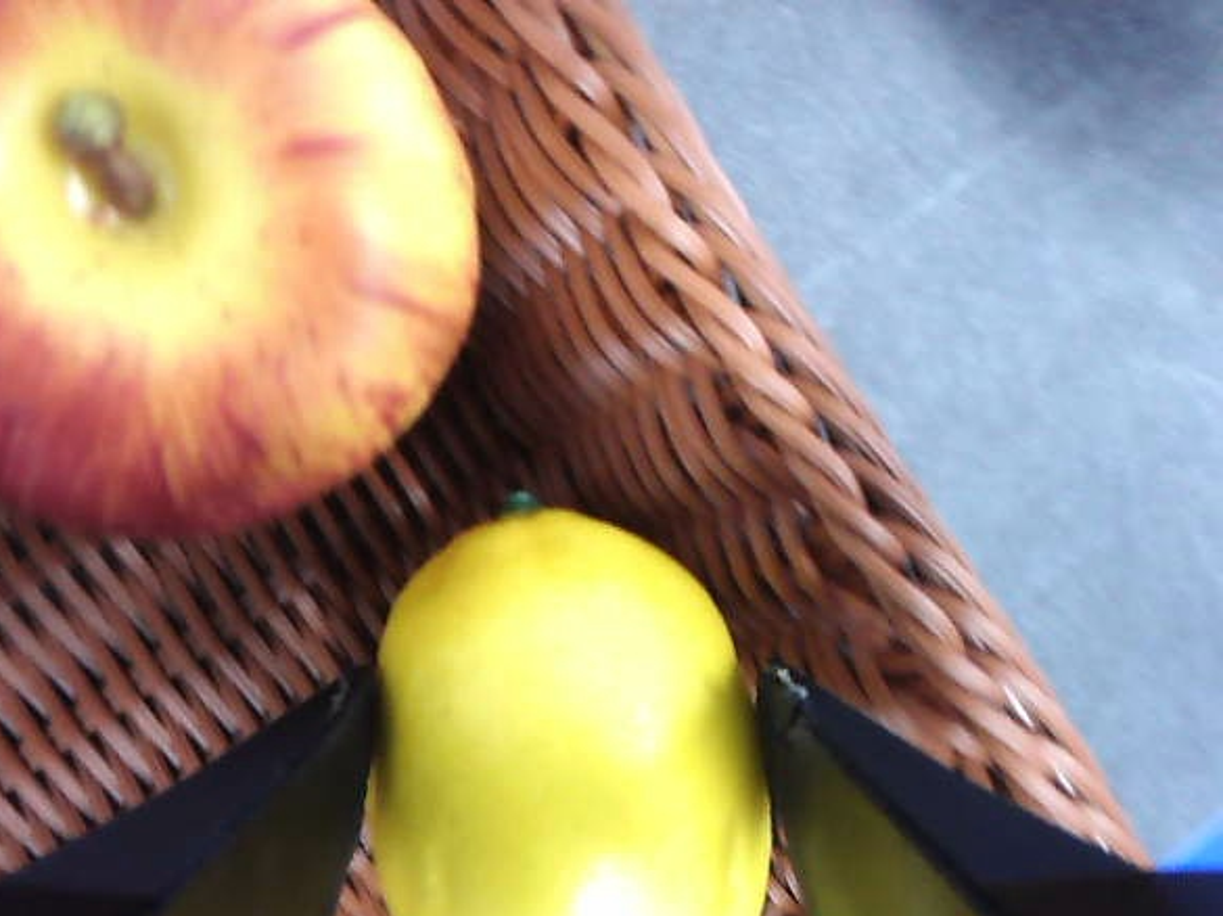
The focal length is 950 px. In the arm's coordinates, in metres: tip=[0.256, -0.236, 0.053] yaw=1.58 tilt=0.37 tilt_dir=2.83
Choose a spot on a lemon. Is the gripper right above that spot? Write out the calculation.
Lemon: at (565, 762)
Where the gripper would land: (569, 695)
Gap right in the picture: about -0.004 m
Gap up in the picture: about -0.002 m
Picture right, in the arm's axes = (cos(yaw), sin(yaw)) = (cos(1.58), sin(1.58)) = (-0.009, 1.000)
Picture up, in the arm's axes = (-sin(yaw), cos(yaw)) = (-1.000, -0.009)
Move = gap right * picture right + gap up * picture up = -0.004 * (-0.009, 1.000) + (-0.002) * (-1.000, -0.009) = (0.002, -0.004) m
Goal = tip + move = (0.256, -0.236) + (0.002, -0.004) = (0.258, -0.240) m
Length of the move = sqrt(0.002^2 + (-0.004)^2) = 0.004 m
Lined up (within 0.02 m)? 0.004 < 0.02, so yes
